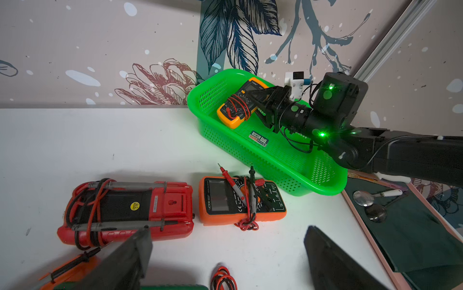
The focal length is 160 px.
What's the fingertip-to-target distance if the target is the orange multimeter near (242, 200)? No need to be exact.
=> 203 millimetres.
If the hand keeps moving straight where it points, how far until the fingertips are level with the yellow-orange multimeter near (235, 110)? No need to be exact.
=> 324 millimetres.
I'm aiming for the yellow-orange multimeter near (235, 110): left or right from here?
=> Right.
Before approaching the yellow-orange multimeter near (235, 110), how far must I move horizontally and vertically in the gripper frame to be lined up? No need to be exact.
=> 17 millimetres right, then 28 millimetres down.
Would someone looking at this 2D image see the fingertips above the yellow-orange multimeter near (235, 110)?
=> No.
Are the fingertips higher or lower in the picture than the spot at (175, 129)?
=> Lower.
